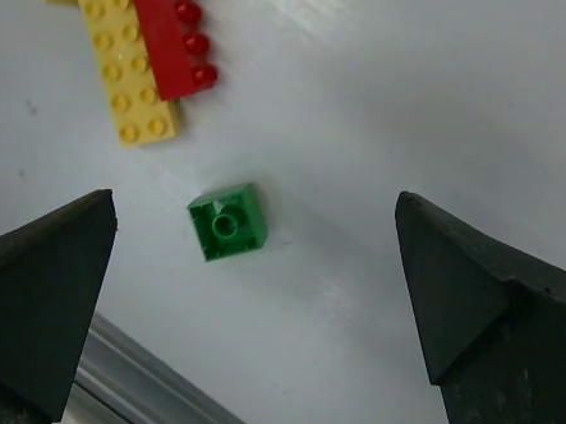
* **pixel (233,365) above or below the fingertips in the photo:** below
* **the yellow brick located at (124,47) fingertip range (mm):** 139
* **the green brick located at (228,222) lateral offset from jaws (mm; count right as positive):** -18
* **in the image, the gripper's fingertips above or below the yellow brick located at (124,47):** below
